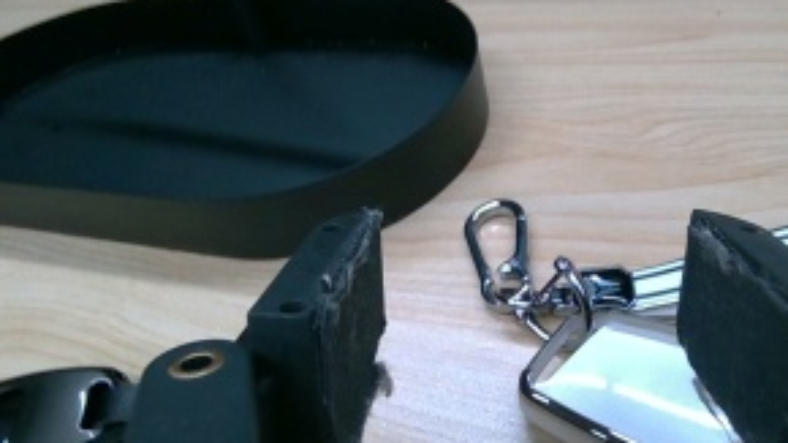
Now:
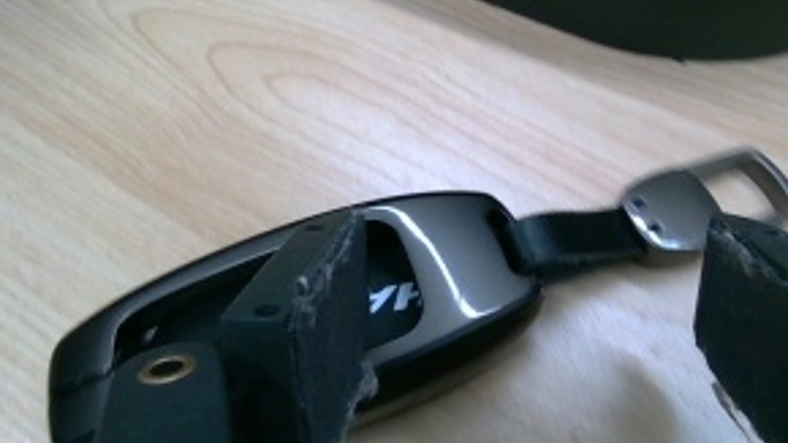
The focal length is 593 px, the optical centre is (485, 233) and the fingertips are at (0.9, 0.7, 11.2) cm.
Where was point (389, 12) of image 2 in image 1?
[93, 277]
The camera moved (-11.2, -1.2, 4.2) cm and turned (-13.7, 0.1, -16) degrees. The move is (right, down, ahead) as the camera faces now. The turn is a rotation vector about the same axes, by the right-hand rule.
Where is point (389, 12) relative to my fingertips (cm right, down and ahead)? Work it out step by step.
Match in image 1: (93, 277)
Lens distortion: small
Corrected for the turn = (93, 277) rotated by (13.7, -0.1, 16) degrees = (102, 21)
Disparity in x = 102 - 389 = -287 px
Pixels from centre = 102 - 485 = -383 px
Depth = (focal length · move right - pixels from centre · move ahead) / disparity = (593 · (-11.2) - (-383) · 4.2) / (-287) = (-6641.6 - (-1608.6)) / (-287) = -5033 / (-287) = 17.5 cm
Right of the camera = (x - centre x) · depth / focal length = (389 - 485) · 17.5 / 593 = -2.8 cm
Down from the camera = (y - centre y) · depth / focal length = (12 - 233) · 17.5 / 593 = -6.5 cm
Offset = (right, down, depth) - fingertips = (-2.8, -6.5, 17.5) - (0.9, 0.7, 11.2) = (-3.7, -7.2, 6.3) cm
Between the fingers? no
